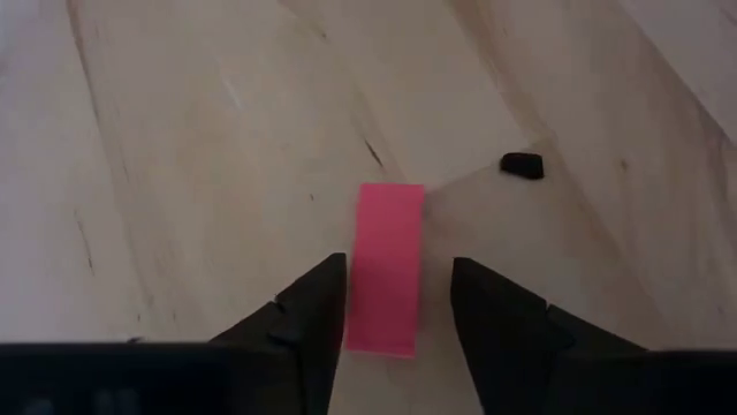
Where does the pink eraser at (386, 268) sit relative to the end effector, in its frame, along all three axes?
6 millimeters left, 4 millimeters up, 2 millimeters back
